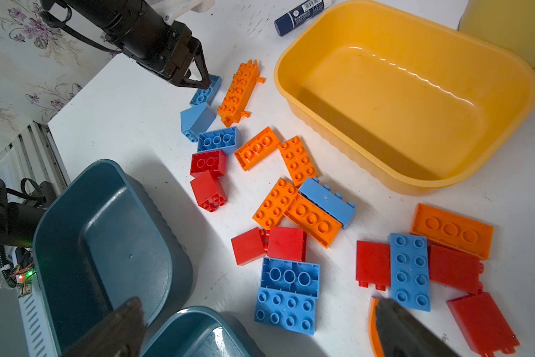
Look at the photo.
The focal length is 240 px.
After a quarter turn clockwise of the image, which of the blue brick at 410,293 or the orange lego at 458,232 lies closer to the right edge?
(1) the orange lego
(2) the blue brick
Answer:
1
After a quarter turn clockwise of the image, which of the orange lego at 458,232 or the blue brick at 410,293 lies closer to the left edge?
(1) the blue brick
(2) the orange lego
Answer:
1
